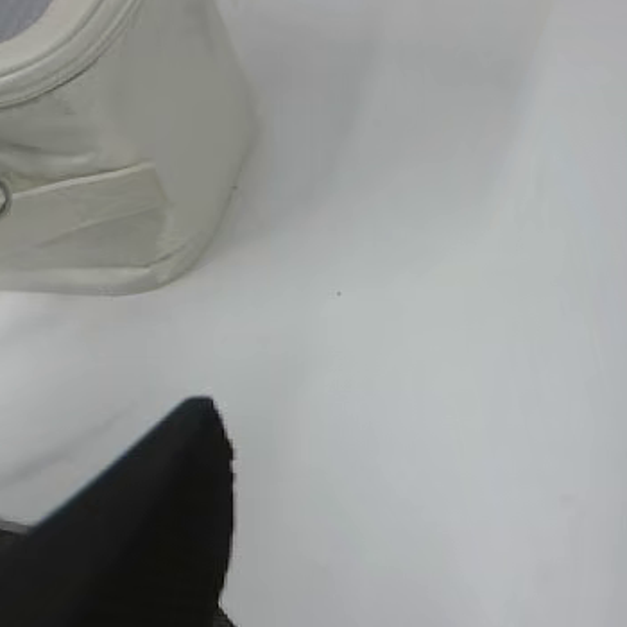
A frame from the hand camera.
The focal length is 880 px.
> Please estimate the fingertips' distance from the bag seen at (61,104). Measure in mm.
248
